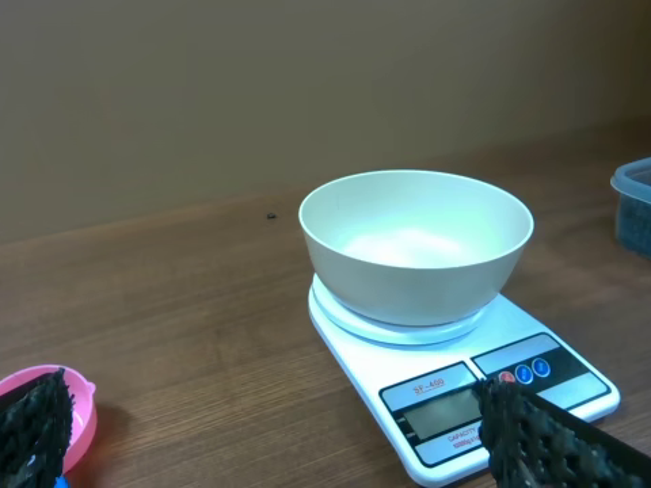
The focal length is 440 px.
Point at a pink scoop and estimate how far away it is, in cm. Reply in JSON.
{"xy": [82, 388], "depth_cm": 29.1}
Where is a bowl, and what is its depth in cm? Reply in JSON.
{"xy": [418, 235], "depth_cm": 40.3}
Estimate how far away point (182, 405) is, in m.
0.32
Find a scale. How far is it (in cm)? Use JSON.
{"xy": [412, 366], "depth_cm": 30.1}
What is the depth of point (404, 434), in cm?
26.2
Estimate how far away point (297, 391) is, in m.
0.32
